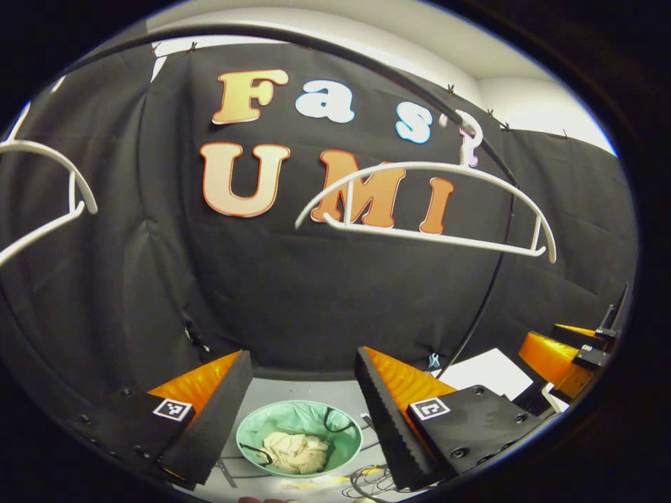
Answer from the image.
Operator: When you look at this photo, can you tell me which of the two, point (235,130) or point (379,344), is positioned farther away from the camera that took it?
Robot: point (379,344)
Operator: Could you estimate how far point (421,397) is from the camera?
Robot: approx. 7.5cm
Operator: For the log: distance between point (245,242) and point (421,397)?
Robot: approx. 82.8cm
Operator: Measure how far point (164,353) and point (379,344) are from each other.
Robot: approx. 109.3cm
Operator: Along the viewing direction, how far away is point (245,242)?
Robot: approx. 80.1cm
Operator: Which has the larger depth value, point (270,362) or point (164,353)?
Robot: point (270,362)
